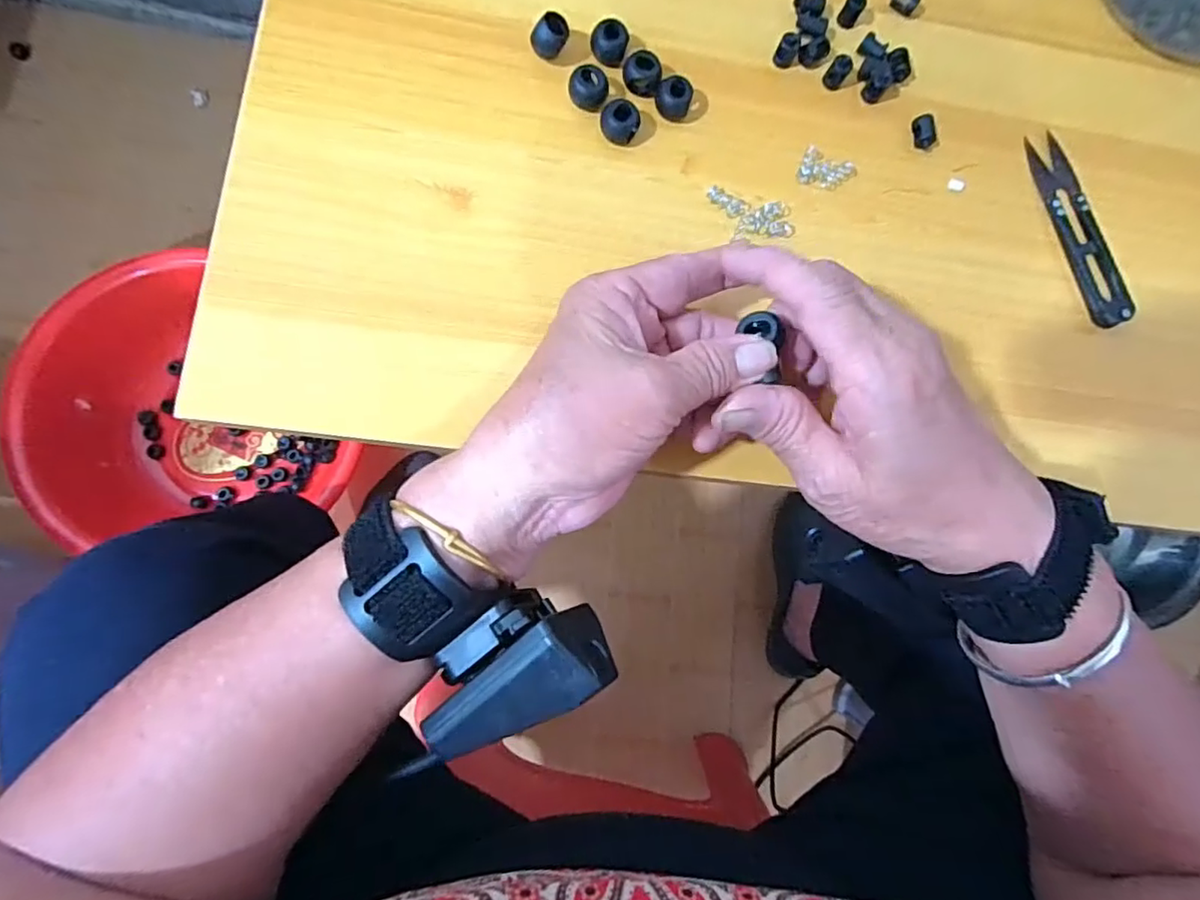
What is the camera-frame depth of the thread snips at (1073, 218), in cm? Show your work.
Edges: (1028, 139), (1110, 329)
Actual size parallel to the image plane ≈ 10.0 cm
Size in pixels = √((1110 - 1028)² + (329 - 139)²) = 207 px
Focal length ≈ 590 px
Depth = focal length × actual size / size in pixels = 590 × 10.0 / 207 = 28.5 cm
